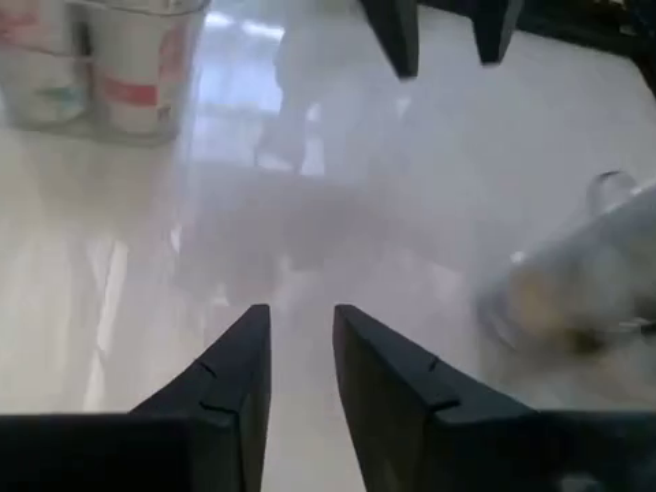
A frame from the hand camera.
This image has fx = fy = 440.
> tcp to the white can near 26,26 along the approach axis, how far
Looks like 16.8 cm.
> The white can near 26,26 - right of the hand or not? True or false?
False.
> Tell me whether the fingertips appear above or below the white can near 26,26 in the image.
The fingertips appear below the white can near 26,26 in the image.
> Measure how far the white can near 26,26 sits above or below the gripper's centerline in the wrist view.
That's 8.4 cm up, gripper frame.
